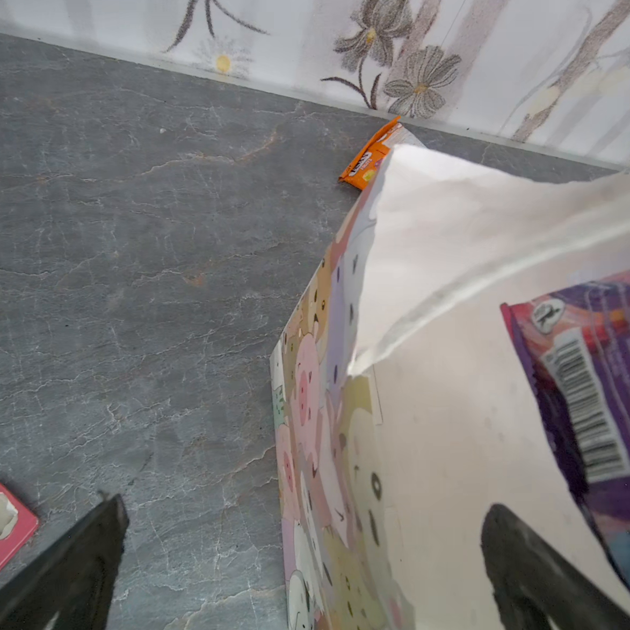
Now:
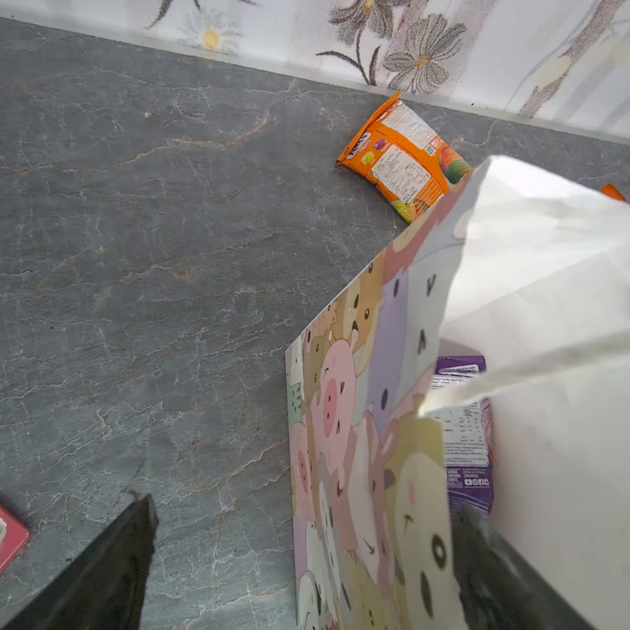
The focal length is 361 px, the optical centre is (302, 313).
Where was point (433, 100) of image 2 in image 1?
[430, 124]
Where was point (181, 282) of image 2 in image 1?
[190, 286]
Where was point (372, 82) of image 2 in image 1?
[373, 106]
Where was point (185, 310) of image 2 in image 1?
[193, 312]
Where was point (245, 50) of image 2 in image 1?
[255, 74]
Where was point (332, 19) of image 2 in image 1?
[336, 48]
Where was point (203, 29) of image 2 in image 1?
[216, 54]
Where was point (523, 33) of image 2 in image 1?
[514, 65]
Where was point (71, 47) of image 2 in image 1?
[93, 67]
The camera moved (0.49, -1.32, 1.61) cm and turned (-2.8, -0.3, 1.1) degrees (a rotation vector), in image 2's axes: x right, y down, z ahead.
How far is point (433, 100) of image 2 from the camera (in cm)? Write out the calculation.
Same point in image 1: (430, 124)
Lens distortion: small, but non-square pixels can throw off triangulation
Depth ≈ 54.4 cm
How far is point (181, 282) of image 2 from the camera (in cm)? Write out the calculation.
Same point in image 1: (190, 286)
Lens distortion: small
Corrected for the turn = (190, 286) rotated by (2.8, 0.3, -1.1) degrees = (191, 270)
Shift in y = 270 - 282 = -12 px
Pixels from centre = 270 - 313 = -43 px
Depth = (focal length * move down - pixels from centre * move ahead) / shift = (361 * (-1.32) - (-43) * 1.61) / (-12) = (-476.52 - (-69.23)) / (-12) = -407.29 / (-12) = 33.9 cm
